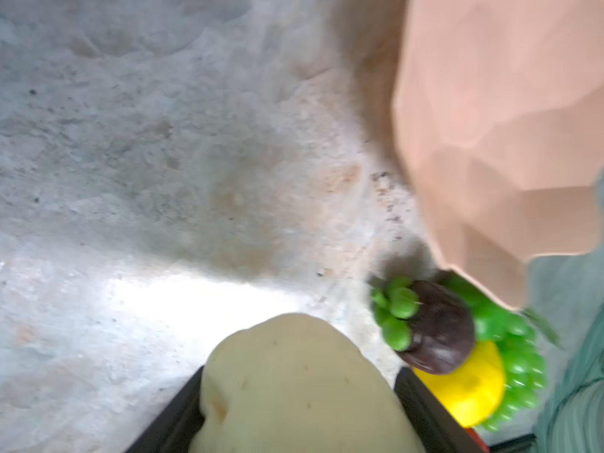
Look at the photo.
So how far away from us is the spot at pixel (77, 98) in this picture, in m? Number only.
0.098
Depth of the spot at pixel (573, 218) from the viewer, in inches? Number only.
7.5
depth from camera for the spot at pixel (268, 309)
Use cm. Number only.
16.1
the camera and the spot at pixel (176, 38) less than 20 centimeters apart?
yes
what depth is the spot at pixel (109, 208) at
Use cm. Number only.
11.1
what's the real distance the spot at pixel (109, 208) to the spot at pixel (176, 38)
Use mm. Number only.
73
